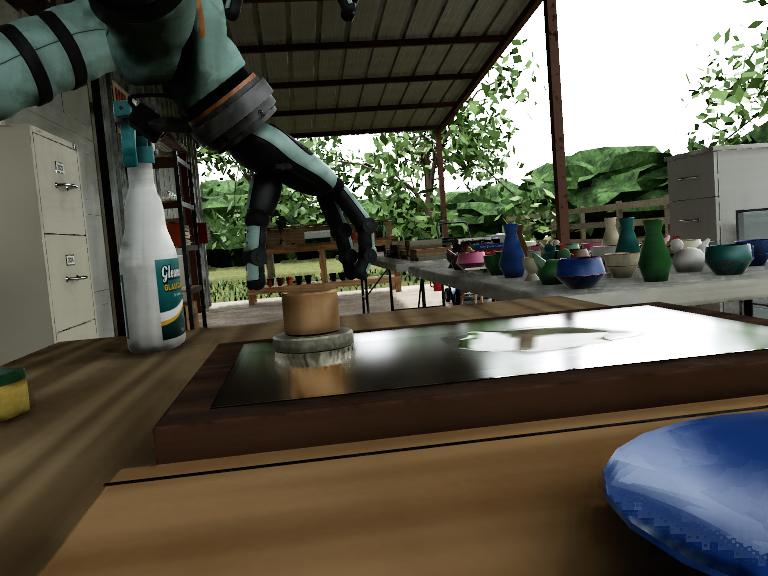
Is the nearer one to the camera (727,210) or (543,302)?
(543,302)

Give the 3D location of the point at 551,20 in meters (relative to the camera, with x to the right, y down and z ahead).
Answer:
(1.523, -2.432, 6.148)

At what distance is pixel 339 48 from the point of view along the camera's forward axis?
7321 millimetres

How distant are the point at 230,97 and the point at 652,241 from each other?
48.68 inches

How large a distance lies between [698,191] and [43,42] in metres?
3.403

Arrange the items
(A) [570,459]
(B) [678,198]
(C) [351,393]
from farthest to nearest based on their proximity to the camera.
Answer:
(B) [678,198]
(C) [351,393]
(A) [570,459]

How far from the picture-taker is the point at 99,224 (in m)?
5.515

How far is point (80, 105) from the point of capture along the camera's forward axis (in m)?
5.273

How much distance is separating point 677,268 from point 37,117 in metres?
4.124

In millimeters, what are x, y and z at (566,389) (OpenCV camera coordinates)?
(96, 53, 354)

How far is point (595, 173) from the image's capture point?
30.504 metres

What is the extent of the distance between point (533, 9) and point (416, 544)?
713.4cm

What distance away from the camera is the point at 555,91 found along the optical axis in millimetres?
6195

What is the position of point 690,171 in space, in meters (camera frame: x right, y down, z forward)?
(1.602, -0.609, 3.534)

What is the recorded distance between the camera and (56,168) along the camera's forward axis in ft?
7.524

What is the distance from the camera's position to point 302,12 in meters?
6.531

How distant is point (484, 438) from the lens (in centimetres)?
26.9

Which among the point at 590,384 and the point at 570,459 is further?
the point at 590,384

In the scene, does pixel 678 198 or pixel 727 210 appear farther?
pixel 678 198

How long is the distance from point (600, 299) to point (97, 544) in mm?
1269

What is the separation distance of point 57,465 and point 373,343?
24.5 cm

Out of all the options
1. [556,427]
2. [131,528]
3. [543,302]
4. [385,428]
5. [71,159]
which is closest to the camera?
[131,528]

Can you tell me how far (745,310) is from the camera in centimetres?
164.5
